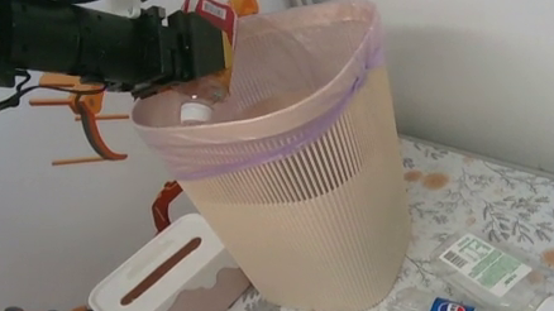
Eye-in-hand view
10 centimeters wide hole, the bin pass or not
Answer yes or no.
no
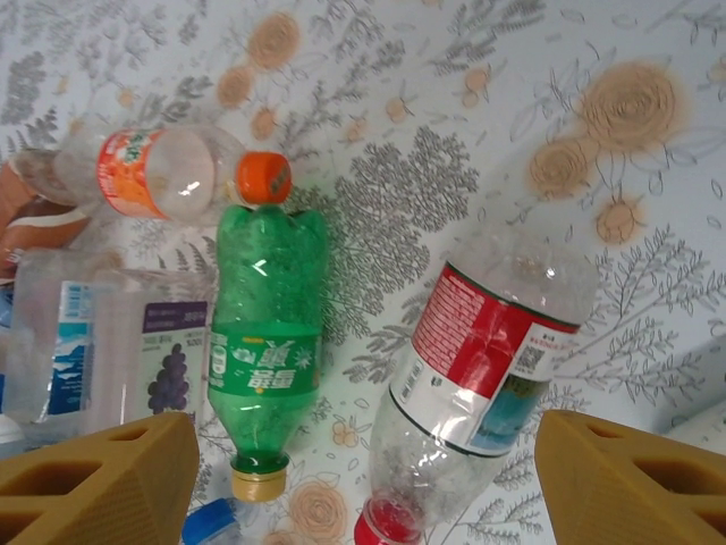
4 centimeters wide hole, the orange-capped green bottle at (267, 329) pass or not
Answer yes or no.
no
